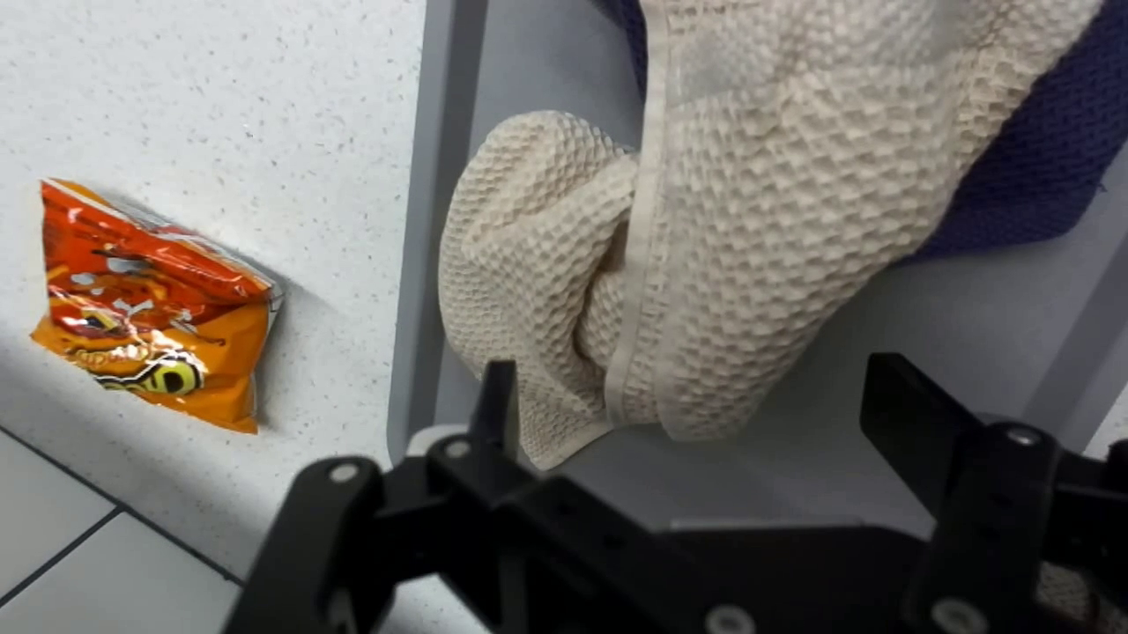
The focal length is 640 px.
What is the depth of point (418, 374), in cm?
32.5
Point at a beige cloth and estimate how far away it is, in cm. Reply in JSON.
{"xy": [767, 202], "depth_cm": 14.6}
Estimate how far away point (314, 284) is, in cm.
33.4
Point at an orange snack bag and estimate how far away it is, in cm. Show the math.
Pixel: (159, 307)
Edges: (114, 389), (182, 227)
Span in pixels = √((182 − 114)² + (389 − 227)²) = 176 px
Physical span ≈ 8.7 cm
Distance from the camera = focal length × physical span / span in pixels = 640 × 8.7 / 176 = 31.6 cm
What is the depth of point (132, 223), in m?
0.30
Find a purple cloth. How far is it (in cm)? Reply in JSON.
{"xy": [1032, 168], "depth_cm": 22.7}
